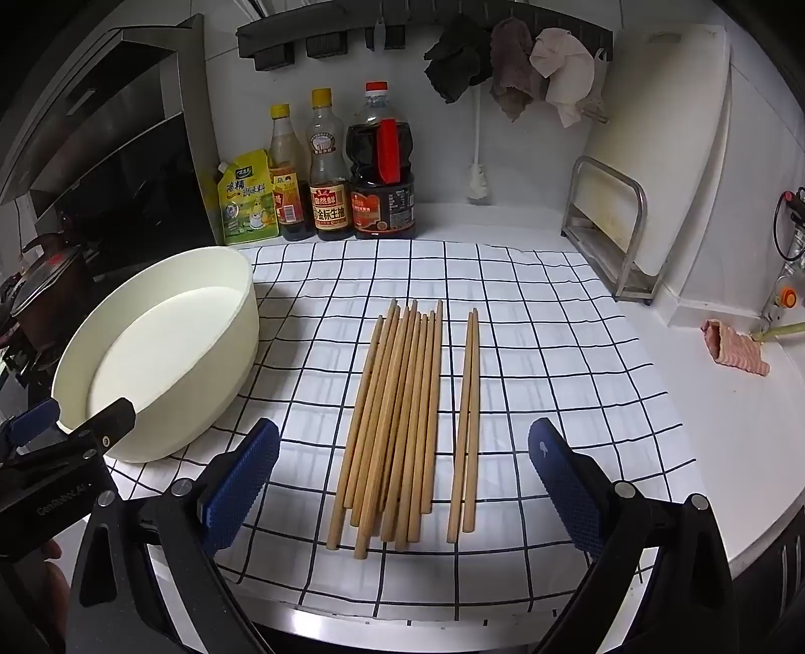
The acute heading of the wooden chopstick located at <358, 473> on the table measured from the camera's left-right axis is 81 deg.
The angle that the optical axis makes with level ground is 41 deg.
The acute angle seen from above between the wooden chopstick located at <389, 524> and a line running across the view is 82 deg.
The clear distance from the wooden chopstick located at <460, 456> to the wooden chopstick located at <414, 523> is 2 cm.
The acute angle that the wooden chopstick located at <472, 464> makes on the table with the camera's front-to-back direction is 11 deg.
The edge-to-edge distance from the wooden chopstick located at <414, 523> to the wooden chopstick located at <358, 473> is 3 cm.
